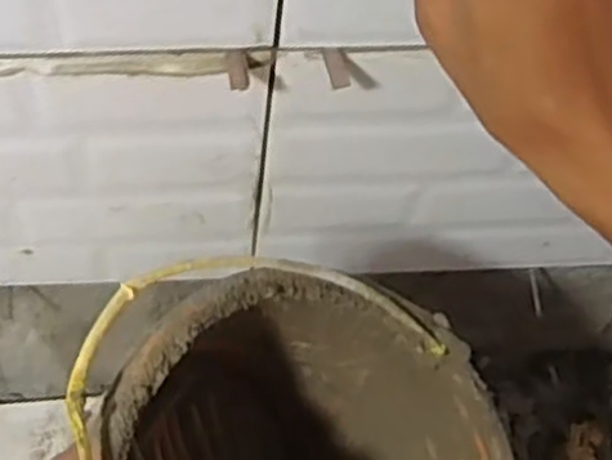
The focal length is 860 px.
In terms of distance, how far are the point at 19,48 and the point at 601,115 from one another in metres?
0.29

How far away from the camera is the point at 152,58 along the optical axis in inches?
18.56

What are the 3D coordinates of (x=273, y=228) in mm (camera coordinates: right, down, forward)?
(-24, 0, 631)

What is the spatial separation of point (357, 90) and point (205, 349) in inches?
9.01

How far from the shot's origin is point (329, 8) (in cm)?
46.3

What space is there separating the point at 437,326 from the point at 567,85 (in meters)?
0.23

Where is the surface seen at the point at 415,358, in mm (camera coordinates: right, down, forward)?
(65, 77, 516)

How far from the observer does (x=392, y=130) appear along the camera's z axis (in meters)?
0.56

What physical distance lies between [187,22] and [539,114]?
218 millimetres

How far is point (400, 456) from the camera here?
57.4cm

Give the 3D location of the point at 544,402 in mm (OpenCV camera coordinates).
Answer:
(246, 180, 902)

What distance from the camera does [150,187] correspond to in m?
0.57

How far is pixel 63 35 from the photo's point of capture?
0.45 m

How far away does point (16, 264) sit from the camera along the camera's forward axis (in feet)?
2.11

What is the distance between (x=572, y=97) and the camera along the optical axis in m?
0.30

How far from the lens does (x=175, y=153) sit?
0.55 metres

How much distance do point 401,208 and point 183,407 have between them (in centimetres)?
21.6
